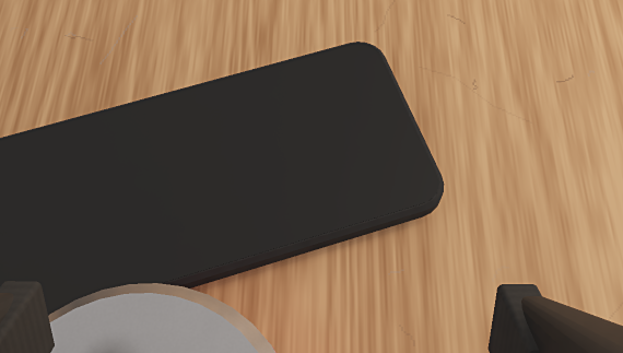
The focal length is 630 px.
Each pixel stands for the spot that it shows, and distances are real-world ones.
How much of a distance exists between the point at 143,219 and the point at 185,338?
0.058m

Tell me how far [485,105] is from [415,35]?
40 mm

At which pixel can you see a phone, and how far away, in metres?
(204, 178), 0.211 metres

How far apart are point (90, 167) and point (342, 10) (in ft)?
0.382

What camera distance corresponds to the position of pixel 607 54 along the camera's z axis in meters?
0.243

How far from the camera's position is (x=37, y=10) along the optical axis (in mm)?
259

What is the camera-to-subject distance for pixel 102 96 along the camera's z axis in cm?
23.8

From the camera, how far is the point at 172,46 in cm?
24.8

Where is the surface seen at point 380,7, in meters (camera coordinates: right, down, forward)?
(0.028, -0.068, 0.256)

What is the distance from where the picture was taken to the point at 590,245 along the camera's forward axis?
0.678 ft

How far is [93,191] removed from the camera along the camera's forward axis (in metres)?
0.209

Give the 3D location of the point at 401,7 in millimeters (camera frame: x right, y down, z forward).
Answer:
(36, -68, 256)

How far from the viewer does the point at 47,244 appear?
201mm

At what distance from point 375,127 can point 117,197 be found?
91 millimetres

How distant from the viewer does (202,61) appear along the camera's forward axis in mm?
245
